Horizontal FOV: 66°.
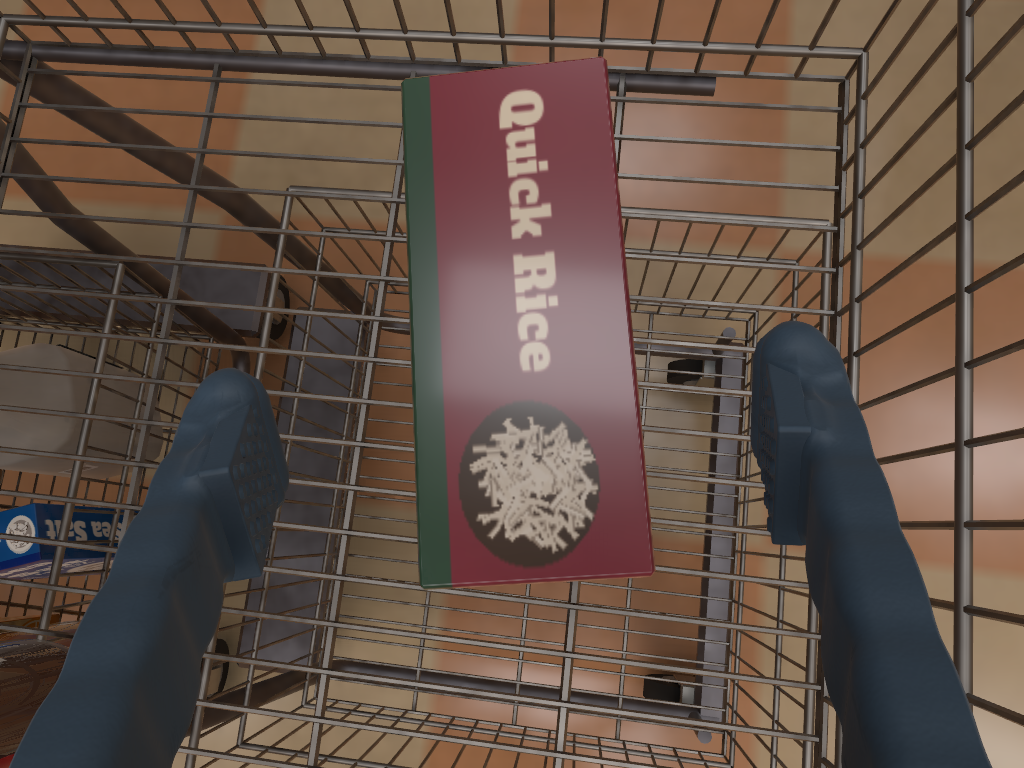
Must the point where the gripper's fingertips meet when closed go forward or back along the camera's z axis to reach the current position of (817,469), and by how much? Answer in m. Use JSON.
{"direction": "back", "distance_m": 0.050}

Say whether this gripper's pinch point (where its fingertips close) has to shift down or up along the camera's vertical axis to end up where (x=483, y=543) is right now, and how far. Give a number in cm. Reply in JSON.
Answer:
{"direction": "down", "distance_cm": 3.6}

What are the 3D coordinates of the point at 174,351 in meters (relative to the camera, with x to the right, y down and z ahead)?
(-0.555, -0.053, 1.288)

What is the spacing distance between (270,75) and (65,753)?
4.783 ft

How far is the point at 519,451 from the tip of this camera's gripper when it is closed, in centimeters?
3.5

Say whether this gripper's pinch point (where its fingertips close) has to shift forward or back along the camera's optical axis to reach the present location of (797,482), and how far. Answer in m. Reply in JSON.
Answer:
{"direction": "back", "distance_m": 0.039}

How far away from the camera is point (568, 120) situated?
227 millimetres

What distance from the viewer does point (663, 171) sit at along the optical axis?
1268 millimetres

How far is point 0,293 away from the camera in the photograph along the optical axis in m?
1.175

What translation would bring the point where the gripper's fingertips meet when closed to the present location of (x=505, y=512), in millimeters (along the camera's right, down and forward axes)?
(-1, 28, 30)

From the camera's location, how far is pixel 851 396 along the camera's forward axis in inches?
5.74

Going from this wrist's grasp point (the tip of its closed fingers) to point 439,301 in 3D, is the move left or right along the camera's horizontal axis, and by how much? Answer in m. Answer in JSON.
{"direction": "left", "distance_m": 0.020}

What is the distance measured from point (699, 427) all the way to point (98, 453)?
2.646ft

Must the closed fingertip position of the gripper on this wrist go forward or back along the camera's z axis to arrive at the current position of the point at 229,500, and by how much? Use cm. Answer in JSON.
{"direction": "back", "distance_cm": 3.3}

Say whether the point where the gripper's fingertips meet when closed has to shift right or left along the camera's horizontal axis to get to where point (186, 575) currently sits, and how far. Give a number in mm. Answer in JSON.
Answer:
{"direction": "left", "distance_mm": 52}

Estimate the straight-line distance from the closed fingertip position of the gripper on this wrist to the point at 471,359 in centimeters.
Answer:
4.3

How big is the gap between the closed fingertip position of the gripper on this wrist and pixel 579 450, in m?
0.038

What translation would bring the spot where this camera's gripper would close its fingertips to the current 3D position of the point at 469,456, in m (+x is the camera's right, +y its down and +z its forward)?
(-0.011, 0.013, 0.034)

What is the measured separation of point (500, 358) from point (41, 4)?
5.446 ft

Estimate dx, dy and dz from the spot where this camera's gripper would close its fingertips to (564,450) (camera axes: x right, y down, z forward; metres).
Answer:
(0.014, 0.012, 0.032)
